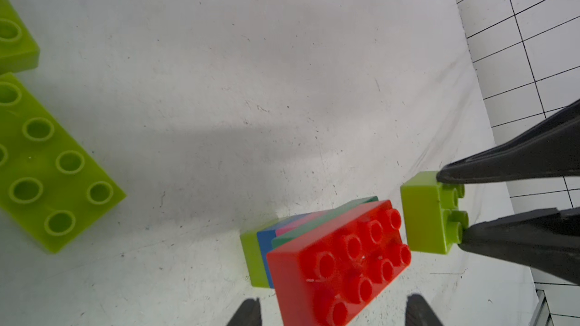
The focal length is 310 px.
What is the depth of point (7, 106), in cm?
11.5
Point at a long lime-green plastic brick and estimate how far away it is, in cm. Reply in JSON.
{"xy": [435, 221], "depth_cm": 14.3}
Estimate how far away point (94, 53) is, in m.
0.157
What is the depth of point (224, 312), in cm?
17.4
